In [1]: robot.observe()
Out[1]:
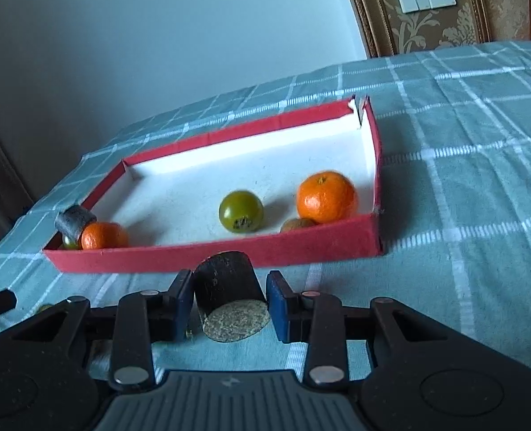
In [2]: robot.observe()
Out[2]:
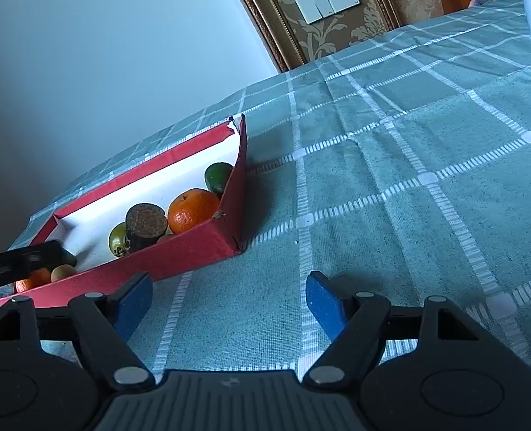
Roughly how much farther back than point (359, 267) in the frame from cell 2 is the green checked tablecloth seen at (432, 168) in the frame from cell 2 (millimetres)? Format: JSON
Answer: {"value_mm": 34}
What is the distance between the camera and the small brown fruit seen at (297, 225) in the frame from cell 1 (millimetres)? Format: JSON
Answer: {"value_mm": 214}
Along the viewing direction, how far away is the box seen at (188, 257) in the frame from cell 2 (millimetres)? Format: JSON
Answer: {"value_mm": 230}
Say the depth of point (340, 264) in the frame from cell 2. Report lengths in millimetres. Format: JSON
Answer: {"value_mm": 181}
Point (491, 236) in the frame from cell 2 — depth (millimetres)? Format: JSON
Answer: {"value_mm": 145}
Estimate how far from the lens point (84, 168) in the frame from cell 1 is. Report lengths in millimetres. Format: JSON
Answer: {"value_mm": 610}
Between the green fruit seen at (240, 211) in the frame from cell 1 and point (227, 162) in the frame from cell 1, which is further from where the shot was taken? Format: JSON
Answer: {"value": "point (227, 162) in the frame from cell 1"}
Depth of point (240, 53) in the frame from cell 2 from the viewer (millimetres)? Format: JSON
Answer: {"value_mm": 846}
